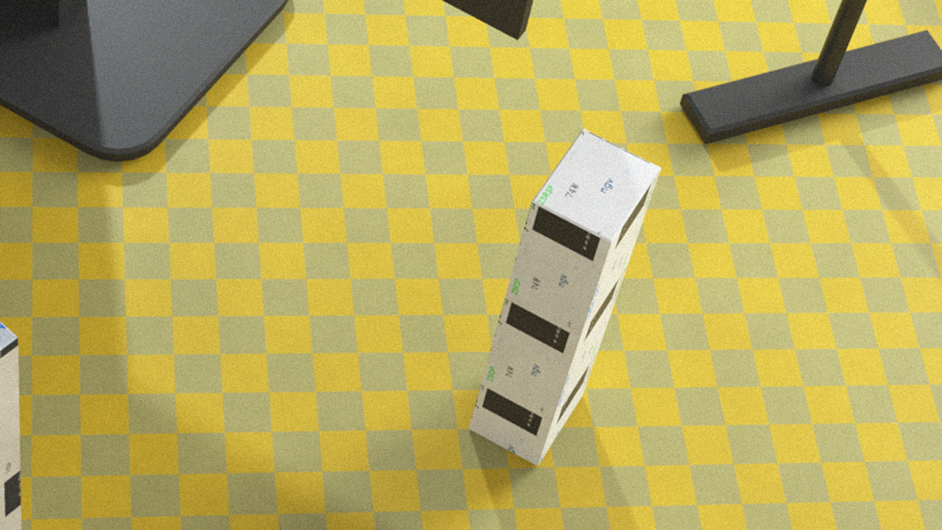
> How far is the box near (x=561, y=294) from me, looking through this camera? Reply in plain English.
The z-distance from the camera to the box near (x=561, y=294) is 38.4 inches.
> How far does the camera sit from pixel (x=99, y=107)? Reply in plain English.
Pixel (x=99, y=107) sits 45.5 inches from the camera.
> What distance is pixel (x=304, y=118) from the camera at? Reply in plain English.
The camera depth at pixel (x=304, y=118) is 46.6 inches.
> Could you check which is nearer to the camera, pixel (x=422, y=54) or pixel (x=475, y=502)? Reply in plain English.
Comparing pixel (x=422, y=54) and pixel (x=475, y=502), the smaller distance from the camera belongs to pixel (x=475, y=502).
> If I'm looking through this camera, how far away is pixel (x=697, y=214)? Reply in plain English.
Relative to the camera, pixel (x=697, y=214) sits at a depth of 46.7 inches.
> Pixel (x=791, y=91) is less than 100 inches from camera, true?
yes
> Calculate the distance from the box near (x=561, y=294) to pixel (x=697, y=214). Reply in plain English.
The distance from the box near (x=561, y=294) to pixel (x=697, y=214) is 8.9 inches.
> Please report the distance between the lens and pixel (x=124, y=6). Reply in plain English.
Pixel (x=124, y=6) appears at a camera distance of 47.2 inches.
